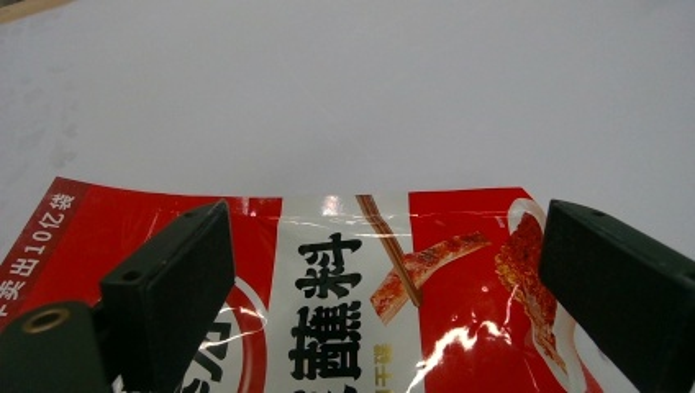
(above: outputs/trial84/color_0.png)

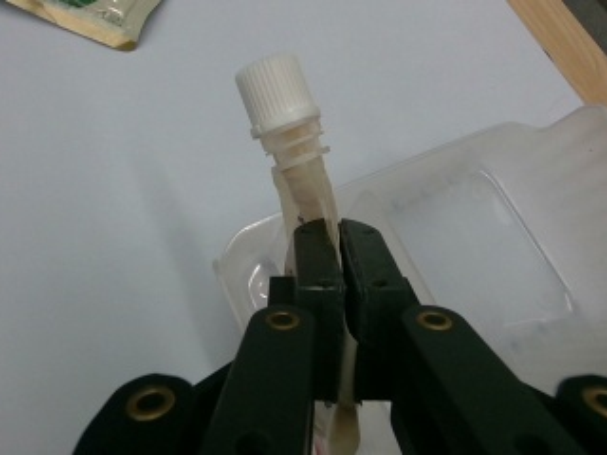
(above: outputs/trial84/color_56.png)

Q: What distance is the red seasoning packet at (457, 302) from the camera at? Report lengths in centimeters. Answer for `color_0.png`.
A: 12.5
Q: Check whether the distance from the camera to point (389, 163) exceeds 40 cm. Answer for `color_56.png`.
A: No
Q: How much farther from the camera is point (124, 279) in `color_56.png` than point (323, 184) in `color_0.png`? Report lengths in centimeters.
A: 6.7
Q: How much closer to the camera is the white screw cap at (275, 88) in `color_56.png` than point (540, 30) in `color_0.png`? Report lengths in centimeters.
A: 15.6
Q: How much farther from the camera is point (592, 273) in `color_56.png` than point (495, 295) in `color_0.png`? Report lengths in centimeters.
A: 15.1
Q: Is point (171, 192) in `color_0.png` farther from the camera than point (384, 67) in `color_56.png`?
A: No
